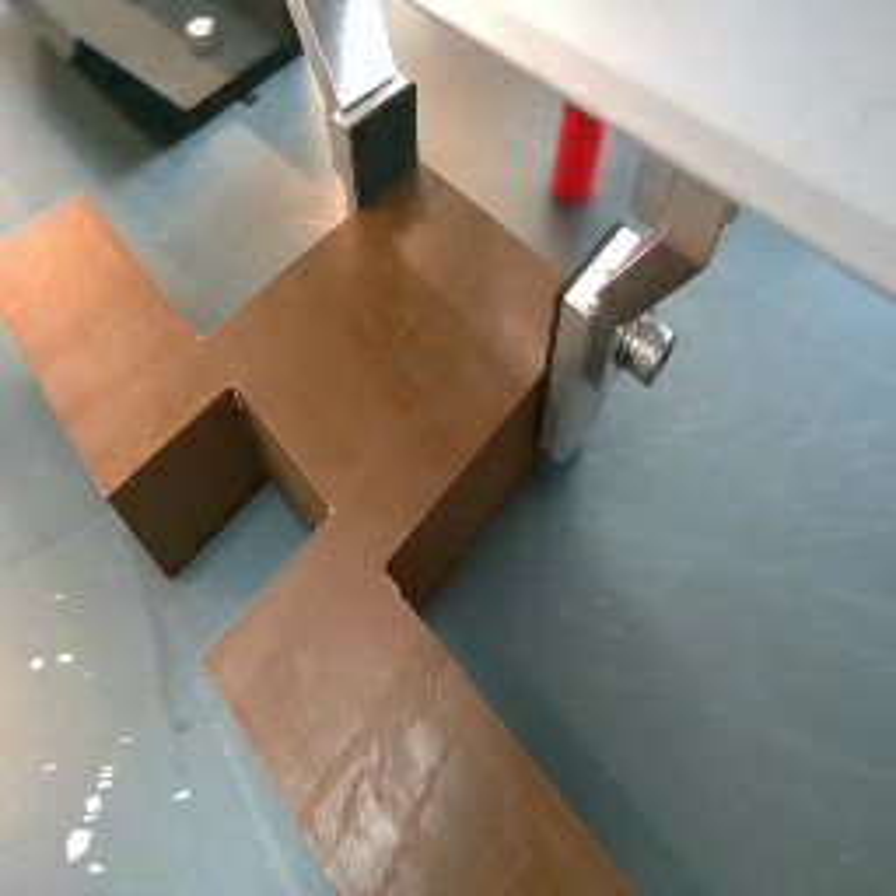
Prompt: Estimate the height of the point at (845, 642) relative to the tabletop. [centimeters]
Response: 0.0

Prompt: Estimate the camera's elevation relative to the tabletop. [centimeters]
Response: 12.3

